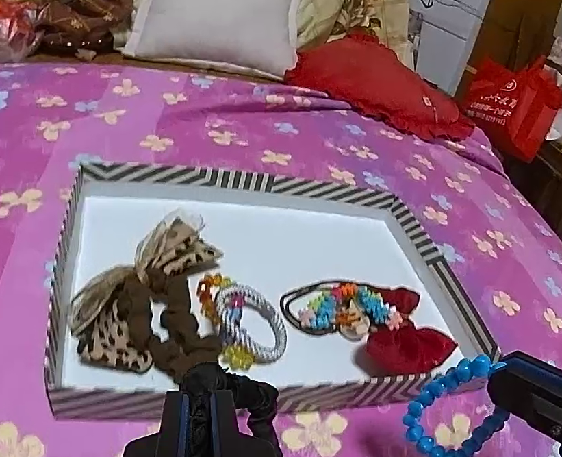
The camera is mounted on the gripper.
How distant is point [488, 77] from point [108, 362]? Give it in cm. 148.8
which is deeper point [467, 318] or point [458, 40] point [458, 40]
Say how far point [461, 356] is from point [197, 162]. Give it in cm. 33.7
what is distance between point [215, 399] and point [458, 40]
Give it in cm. 151.3
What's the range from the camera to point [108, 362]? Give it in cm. 22.0
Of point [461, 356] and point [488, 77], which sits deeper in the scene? point [488, 77]
